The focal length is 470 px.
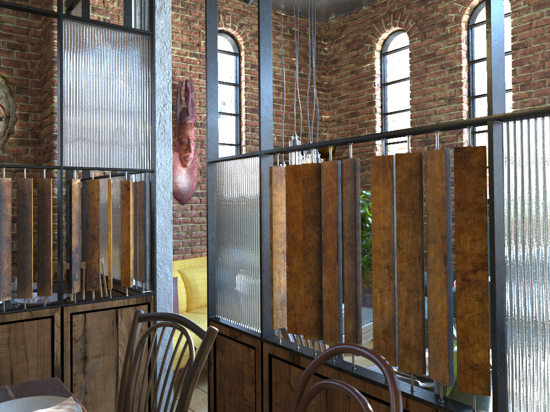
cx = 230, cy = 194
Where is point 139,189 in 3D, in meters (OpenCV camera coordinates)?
(-0.45, -0.02, 2.35)

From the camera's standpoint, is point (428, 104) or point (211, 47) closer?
point (211, 47)

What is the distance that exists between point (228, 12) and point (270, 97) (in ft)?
11.4

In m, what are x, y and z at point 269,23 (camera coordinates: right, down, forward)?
(0.13, -0.56, 1.54)

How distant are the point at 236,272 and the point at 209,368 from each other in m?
0.40

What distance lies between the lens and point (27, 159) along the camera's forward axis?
143 inches

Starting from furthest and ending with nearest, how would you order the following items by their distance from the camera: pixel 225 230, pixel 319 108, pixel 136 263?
pixel 319 108 > pixel 136 263 > pixel 225 230

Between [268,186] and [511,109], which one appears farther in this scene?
[511,109]

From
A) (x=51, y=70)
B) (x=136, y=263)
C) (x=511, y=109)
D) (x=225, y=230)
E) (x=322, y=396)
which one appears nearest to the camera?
(x=322, y=396)

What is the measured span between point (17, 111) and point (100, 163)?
6.06ft

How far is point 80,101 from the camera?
82.9 inches

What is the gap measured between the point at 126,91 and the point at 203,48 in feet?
8.12

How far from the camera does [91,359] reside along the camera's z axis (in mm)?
2098

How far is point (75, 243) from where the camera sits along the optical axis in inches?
81.7

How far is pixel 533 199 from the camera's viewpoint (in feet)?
2.87

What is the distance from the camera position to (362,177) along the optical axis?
499 centimetres

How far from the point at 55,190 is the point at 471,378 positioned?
3.01 metres

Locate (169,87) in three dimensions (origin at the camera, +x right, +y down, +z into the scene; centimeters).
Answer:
(-34, -59, 262)

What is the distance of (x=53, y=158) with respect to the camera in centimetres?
339

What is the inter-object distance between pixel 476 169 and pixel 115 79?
5.53 ft

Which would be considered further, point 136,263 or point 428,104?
point 428,104

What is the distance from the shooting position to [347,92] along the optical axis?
5.16 meters

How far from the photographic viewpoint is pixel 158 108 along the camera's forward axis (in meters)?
2.58
